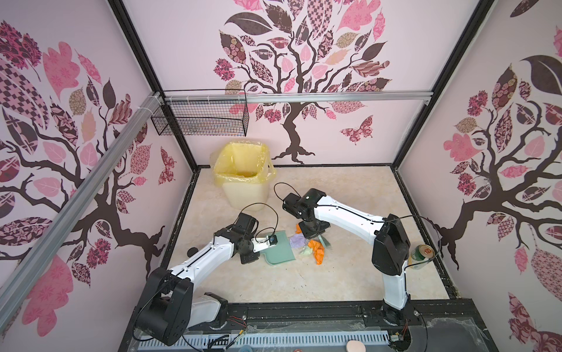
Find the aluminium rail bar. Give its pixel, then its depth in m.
(149, 111), 0.812 m
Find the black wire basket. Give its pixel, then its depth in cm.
(195, 112), 95.7 cm
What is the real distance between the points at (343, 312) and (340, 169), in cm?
72.0
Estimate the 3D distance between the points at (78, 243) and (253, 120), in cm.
78.9
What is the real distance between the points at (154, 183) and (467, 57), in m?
1.354
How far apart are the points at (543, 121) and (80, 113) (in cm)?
123.9
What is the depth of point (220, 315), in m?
0.655
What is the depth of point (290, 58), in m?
0.833
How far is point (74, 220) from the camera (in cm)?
52.9
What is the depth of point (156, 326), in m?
0.413
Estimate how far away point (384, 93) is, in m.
0.940
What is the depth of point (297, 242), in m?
0.924
